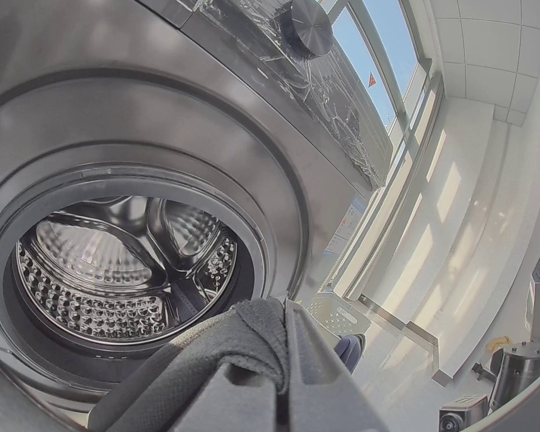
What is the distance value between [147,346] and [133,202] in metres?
0.275

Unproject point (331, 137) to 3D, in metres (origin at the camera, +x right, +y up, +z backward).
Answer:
(0.071, 0.090, -0.227)

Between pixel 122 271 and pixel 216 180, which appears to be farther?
pixel 122 271

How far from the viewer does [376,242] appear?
6.674ft

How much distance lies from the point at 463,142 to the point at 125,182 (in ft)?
9.932

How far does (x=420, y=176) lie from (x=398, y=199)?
1.588 ft

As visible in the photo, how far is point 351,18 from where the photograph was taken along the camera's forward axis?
0.970m

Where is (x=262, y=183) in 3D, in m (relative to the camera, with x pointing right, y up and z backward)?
(-0.008, 0.034, -0.215)

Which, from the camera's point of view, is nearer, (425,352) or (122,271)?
(122,271)

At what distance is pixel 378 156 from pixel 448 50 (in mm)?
2608

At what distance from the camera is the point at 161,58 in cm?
10.8

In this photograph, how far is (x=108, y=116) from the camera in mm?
114

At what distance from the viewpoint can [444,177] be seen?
192.7 centimetres

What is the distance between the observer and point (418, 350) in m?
1.794

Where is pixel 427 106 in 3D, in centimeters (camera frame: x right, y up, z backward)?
(185.1, 124.3, -187.3)

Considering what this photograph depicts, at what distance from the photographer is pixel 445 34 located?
1.205 meters

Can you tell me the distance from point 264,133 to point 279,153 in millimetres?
28

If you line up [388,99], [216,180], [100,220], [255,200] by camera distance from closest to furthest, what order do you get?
[216,180] → [255,200] → [100,220] → [388,99]

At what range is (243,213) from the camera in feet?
0.700

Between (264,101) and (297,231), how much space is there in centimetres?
17.1

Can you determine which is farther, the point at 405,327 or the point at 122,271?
the point at 405,327

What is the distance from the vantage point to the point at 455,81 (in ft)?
5.516

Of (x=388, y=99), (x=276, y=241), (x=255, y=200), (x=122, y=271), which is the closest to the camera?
(x=255, y=200)
